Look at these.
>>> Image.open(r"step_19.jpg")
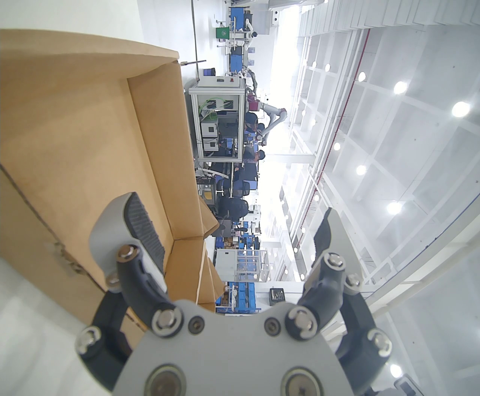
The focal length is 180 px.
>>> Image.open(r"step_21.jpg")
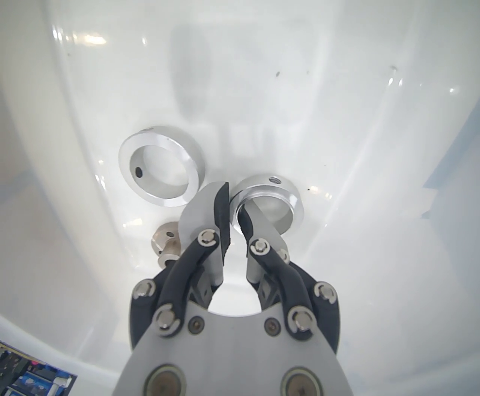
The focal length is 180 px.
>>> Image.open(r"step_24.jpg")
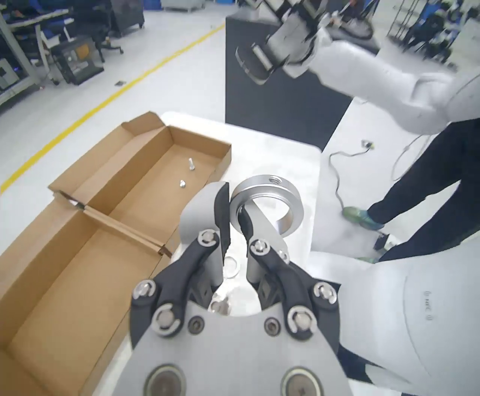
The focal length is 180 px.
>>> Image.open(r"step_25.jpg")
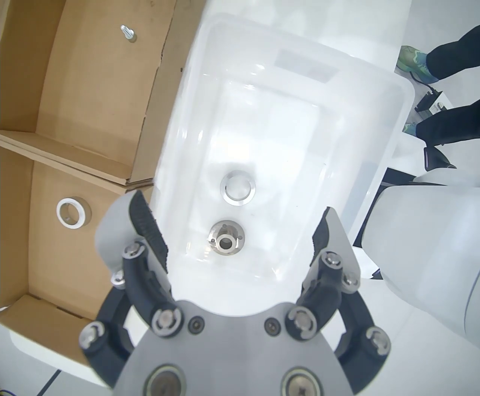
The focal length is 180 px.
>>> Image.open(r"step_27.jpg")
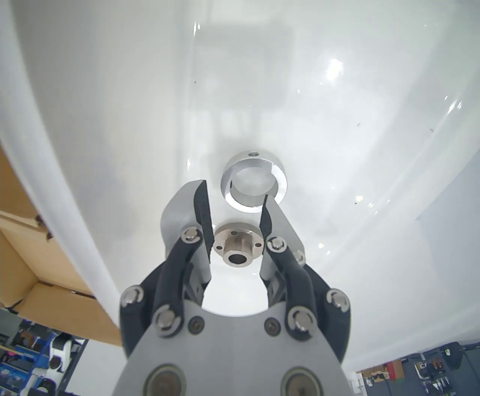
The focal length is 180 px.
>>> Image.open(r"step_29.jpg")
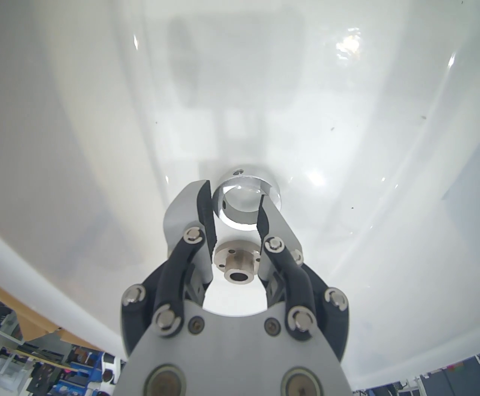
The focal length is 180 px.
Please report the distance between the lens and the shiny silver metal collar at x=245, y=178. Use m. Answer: 0.12 m.
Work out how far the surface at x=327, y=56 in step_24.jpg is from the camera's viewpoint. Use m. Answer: 0.33 m.
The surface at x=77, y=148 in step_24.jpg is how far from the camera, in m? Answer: 1.52 m.
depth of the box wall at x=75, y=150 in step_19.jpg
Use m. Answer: 0.14 m.
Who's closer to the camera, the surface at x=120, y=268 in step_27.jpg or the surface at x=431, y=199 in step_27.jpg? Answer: The surface at x=431, y=199 in step_27.jpg.
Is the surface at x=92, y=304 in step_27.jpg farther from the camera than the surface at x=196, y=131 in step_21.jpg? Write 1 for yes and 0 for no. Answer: 1
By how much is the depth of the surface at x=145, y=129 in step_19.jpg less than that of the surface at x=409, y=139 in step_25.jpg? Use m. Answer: 0.33 m.
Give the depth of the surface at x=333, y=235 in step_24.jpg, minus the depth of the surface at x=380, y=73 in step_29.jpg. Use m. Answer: 1.15 m.
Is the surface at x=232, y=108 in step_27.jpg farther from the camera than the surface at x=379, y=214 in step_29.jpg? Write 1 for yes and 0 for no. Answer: 0
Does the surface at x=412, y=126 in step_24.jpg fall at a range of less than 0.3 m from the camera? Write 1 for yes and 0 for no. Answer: 0
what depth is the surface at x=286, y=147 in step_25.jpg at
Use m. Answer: 0.25 m.
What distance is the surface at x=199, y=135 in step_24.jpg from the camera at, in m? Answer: 0.51 m.
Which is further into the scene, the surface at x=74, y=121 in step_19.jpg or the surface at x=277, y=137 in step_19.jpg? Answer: The surface at x=277, y=137 in step_19.jpg.
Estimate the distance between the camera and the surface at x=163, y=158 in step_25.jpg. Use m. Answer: 0.26 m.
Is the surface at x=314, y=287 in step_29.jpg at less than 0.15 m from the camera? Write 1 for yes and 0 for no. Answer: 1
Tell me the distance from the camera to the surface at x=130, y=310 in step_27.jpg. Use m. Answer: 0.06 m.
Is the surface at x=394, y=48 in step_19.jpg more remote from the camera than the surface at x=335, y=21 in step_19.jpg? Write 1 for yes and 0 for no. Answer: 0
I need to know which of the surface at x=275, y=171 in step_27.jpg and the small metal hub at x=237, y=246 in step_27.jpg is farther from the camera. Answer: The small metal hub at x=237, y=246 in step_27.jpg.
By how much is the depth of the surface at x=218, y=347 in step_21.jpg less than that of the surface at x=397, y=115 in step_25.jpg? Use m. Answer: 0.10 m.
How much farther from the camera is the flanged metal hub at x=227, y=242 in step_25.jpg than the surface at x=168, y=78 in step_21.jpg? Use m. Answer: 0.17 m.
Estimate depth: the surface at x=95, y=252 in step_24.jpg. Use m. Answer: 0.39 m.
